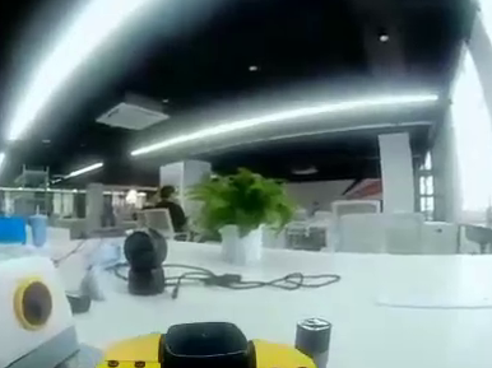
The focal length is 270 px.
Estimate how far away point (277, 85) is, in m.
3.251
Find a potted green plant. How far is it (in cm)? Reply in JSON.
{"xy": [240, 204], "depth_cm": 83.2}
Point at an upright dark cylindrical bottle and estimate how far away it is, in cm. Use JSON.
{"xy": [312, 344], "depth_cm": 18.5}
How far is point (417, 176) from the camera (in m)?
4.238
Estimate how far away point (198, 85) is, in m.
3.273
